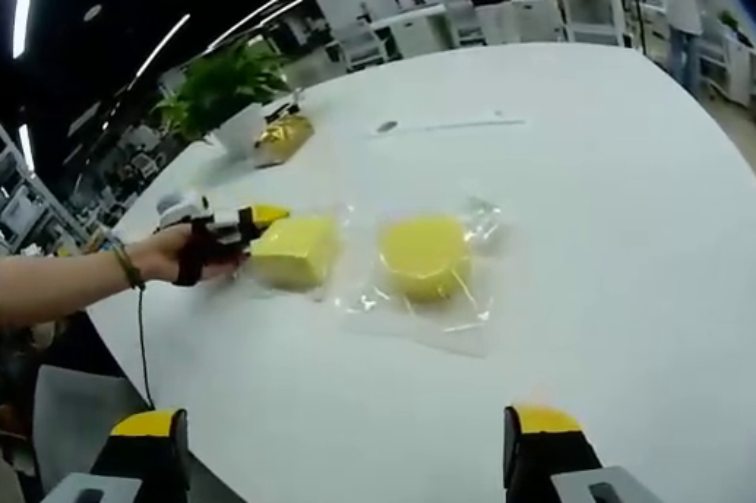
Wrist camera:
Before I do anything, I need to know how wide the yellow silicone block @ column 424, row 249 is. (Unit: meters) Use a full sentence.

In reality, the yellow silicone block @ column 424, row 249 is 0.078 m wide.

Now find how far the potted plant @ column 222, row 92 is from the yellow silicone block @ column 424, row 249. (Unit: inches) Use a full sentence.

Going straight from the yellow silicone block @ column 424, row 249 to the potted plant @ column 222, row 92 covers 27.4 in.

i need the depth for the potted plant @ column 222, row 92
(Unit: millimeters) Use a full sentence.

The potted plant @ column 222, row 92 appears at a camera distance of 639 mm.

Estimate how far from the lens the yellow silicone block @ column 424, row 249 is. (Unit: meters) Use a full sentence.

The depth of the yellow silicone block @ column 424, row 249 is 0.261 m.

